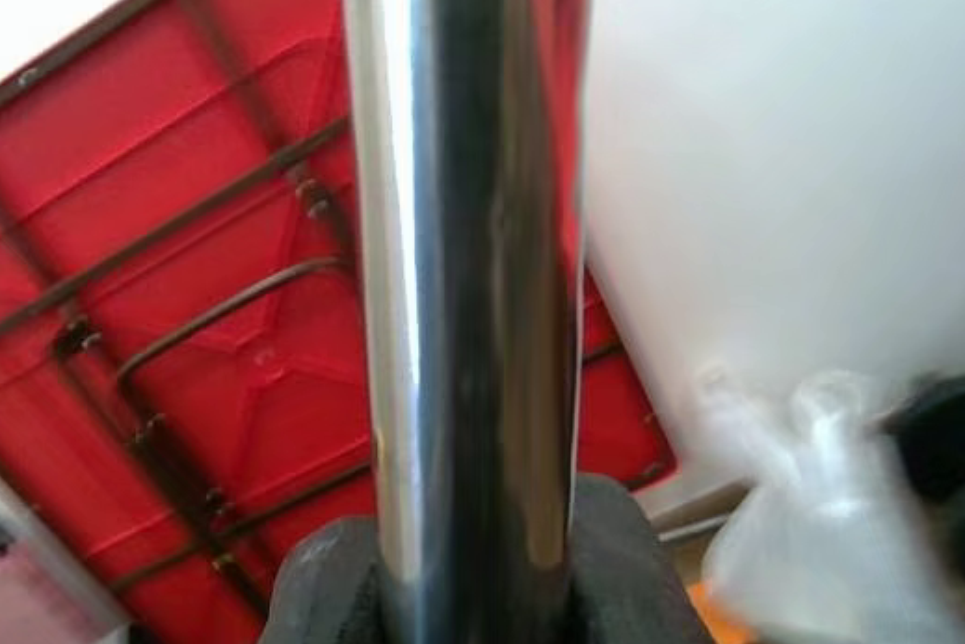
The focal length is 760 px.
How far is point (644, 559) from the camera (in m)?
0.072
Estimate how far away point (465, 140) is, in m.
0.063
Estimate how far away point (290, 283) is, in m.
0.941
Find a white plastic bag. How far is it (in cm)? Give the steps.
Location: (820, 559)
Endpoints: (708, 587), (910, 504)
Span in pixels = √((910 - 708)² + (587 - 504)²) = 218 px
Actual span ≈ 25.3 cm
Distance = focal length · actual span / span in pixels = 760 · 25.3 / 218 = 88.2 cm
